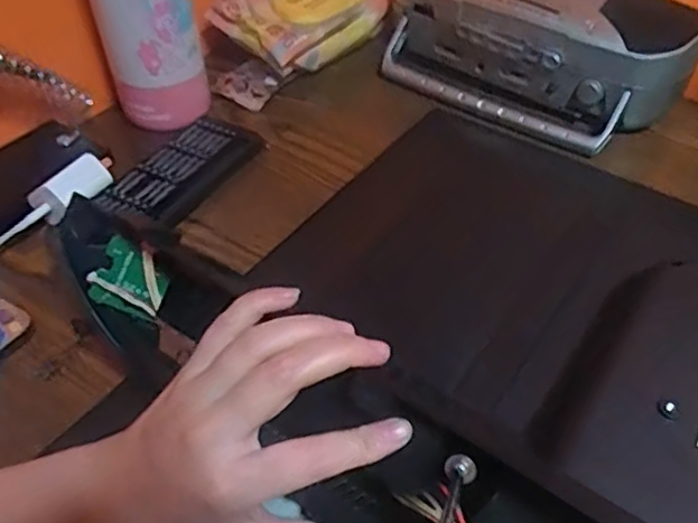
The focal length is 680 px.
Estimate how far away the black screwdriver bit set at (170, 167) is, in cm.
51.7
